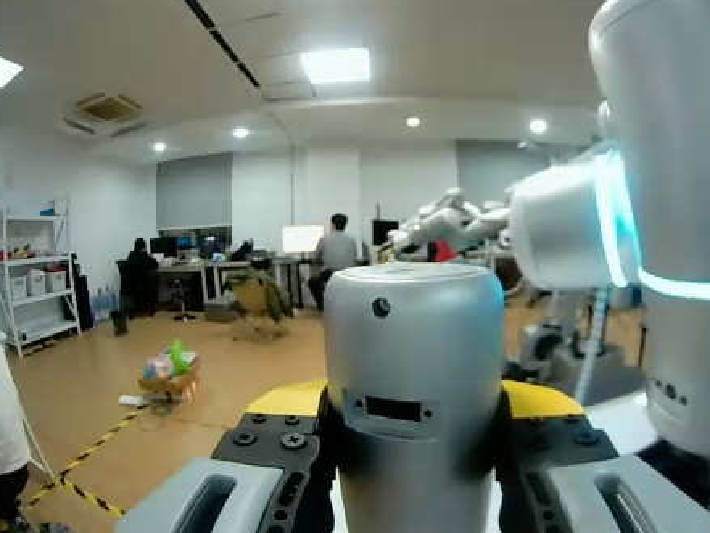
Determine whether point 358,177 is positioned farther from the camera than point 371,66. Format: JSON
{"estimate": true}
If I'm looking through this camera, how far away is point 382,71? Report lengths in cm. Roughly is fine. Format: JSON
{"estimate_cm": 290}
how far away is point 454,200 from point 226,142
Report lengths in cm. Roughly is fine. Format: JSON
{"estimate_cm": 383}
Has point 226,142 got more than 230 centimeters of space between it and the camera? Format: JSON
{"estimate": true}
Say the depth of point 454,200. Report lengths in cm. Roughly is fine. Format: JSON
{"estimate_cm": 213}
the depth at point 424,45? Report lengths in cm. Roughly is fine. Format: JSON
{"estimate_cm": 240}
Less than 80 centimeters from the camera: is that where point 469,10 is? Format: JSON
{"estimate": false}
